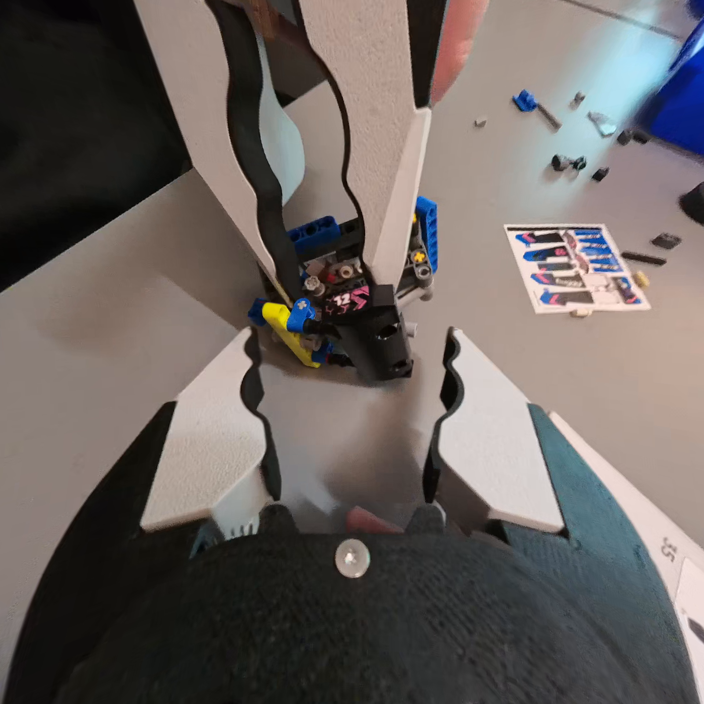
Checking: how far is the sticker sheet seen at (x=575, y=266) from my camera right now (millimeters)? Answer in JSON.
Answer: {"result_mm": 214}
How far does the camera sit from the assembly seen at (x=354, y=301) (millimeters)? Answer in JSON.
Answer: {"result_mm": 106}
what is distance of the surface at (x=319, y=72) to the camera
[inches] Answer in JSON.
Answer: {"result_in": 13.5}
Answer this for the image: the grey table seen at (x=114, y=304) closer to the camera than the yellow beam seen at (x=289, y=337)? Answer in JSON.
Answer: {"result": false}
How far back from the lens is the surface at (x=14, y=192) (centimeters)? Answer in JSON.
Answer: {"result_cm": 17.0}
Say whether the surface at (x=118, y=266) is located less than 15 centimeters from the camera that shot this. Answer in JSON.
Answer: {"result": false}
